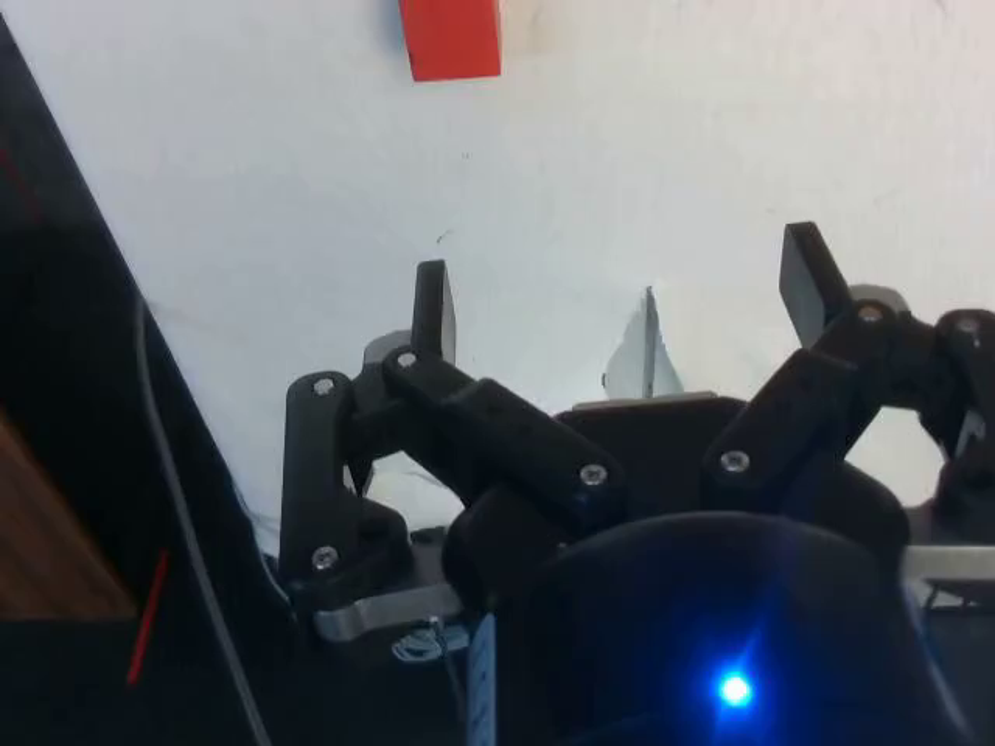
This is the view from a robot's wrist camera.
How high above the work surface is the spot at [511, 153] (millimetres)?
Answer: About 0mm
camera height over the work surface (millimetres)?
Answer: About 521mm
